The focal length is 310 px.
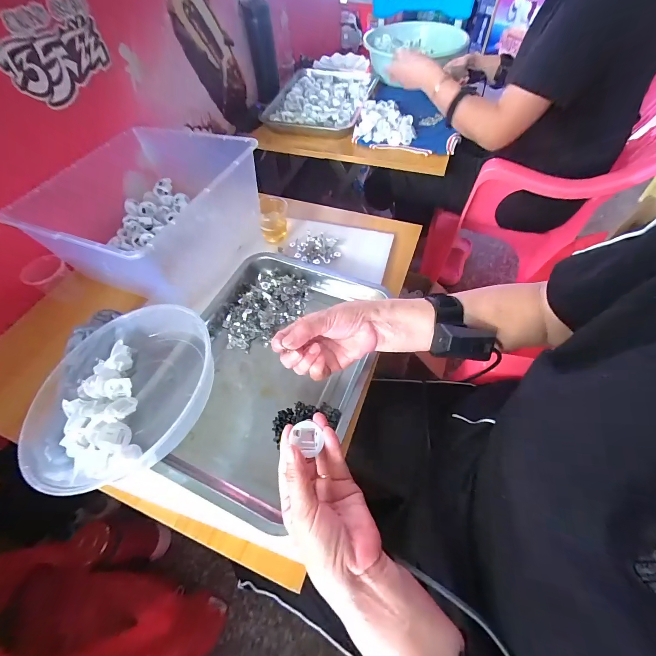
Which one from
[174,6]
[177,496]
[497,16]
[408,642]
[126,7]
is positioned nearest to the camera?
[408,642]

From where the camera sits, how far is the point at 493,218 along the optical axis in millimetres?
818

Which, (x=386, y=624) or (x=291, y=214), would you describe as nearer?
(x=386, y=624)

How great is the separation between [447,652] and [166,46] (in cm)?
103.5

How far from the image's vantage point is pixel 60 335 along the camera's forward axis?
0.58 metres

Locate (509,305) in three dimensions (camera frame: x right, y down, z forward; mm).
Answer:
(215, -26, 366)

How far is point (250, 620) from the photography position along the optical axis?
0.72 meters

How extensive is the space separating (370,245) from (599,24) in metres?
0.60

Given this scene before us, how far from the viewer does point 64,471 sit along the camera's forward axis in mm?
368

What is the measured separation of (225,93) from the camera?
0.81m

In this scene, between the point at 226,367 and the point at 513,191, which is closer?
the point at 226,367

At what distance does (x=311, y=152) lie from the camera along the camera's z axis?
786 mm

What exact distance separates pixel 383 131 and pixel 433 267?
452mm

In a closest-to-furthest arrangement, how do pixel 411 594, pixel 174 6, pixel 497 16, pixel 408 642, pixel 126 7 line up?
1. pixel 408 642
2. pixel 411 594
3. pixel 126 7
4. pixel 174 6
5. pixel 497 16

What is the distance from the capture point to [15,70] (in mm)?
458

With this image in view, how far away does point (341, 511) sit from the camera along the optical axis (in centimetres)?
28.8

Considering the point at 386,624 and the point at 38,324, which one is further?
the point at 38,324

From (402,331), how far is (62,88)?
683 millimetres

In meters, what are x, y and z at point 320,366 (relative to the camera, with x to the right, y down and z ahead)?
(-0.008, 0.044, 0.347)

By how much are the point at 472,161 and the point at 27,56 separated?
0.87m

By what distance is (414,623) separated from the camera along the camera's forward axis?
0.23 m

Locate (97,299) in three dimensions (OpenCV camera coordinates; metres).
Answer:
(-0.455, -0.056, 0.610)

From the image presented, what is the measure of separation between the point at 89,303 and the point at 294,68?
0.84m
